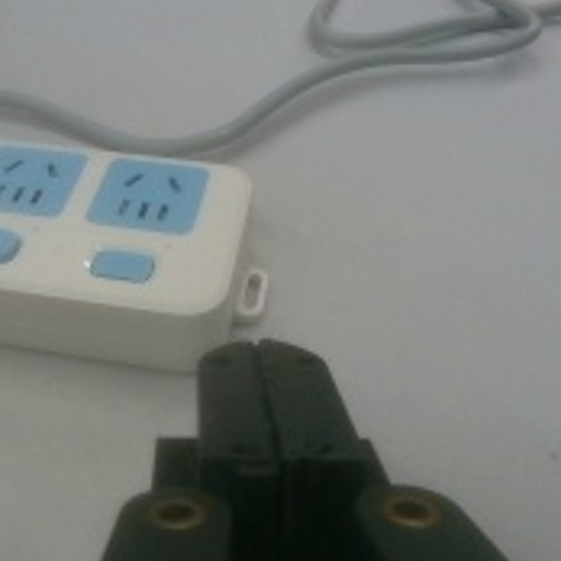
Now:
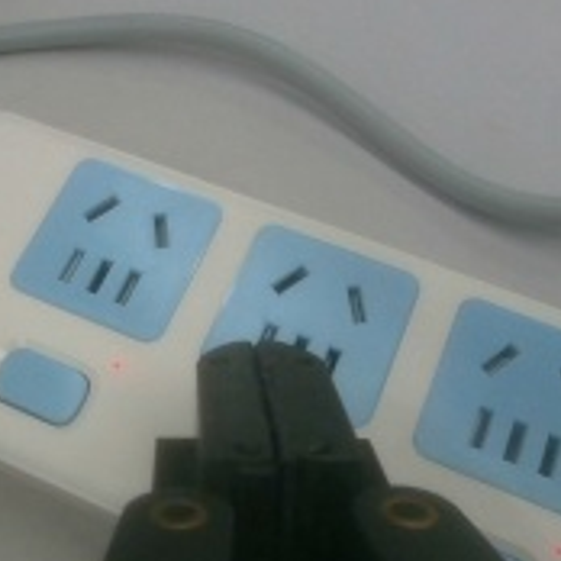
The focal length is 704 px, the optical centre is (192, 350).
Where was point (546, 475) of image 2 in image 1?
[161, 220]
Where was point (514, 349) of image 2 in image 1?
[141, 175]
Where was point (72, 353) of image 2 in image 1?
out of view
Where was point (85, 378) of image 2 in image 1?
out of view
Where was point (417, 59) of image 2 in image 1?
[107, 97]
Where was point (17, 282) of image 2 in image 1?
out of view
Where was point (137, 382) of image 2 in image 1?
out of view
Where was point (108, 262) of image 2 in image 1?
out of view
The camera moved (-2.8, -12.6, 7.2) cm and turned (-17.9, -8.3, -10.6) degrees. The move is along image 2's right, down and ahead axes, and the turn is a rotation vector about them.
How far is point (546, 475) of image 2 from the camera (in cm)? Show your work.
Match in image 1: (161, 220)
Lens distortion: small
Corrected for the turn = (161, 220) rotated by (17.9, 8.3, 10.6) degrees = (316, -25)
Parallax in y = -25 - 475 = -500 px
Pixels from centre = -25 - 350 = -375 px
Depth = (focal length * move down - pixels from centre * move ahead) / parallax = (704 * (-12.6) - (-375) * 7.2) / (-500) = (-8870.4 - (-2700)) / (-500) = -6170.4 / (-500) = 12.3 cm
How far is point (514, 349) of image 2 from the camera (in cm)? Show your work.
Match in image 1: (141, 175)
Lens distortion: small
Corrected for the turn = (141, 175) rotated by (17.9, 8.3, 10.6) degrees = (304, -85)
Parallax in y = -85 - 349 = -434 px
Pixels from centre = -85 - 350 = -435 px
Depth = (focal length * move down - pixels from centre * move ahead) / parallax = (704 * (-12.6) - (-435) * 7.2) / (-434) = (-8870.4 - (-3132)) / (-434) = -5738.4 / (-434) = 13.2 cm
